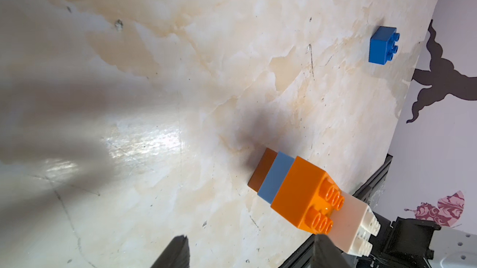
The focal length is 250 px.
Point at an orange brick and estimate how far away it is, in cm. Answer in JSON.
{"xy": [307, 199], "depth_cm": 12.8}
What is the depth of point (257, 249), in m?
0.23
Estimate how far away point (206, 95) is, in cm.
12.8
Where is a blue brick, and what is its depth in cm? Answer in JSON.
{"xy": [283, 163], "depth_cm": 14.5}
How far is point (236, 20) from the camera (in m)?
0.13
